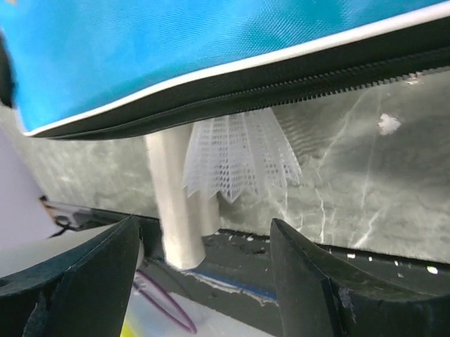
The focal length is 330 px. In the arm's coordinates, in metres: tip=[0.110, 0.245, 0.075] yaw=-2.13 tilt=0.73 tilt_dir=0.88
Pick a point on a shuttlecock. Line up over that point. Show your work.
Shuttlecock: at (223, 145)
Where the gripper would land: (284, 154)
Gap right in the image ~ -0.012 m
Gap up in the image ~ 0.023 m
Image right, in the arm's axes = (cos(yaw), sin(yaw)) = (cos(-2.13), sin(-2.13)) = (-0.531, -0.848)
Image up, in the arm's axes = (-sin(yaw), cos(yaw)) = (0.848, -0.531)
Move = gap right * image right + gap up * image up = -0.012 * (-0.531, -0.848) + 0.023 * (0.848, -0.531) = (0.026, -0.002) m
Target = tip + move = (0.110, 0.245) + (0.026, -0.002) = (0.136, 0.243) m
Distance to move = sqrt(0.026**2 + (-0.002)**2) = 0.026 m
Lined up already (within 0.02 m)? 0.026 >= 0.02, so no
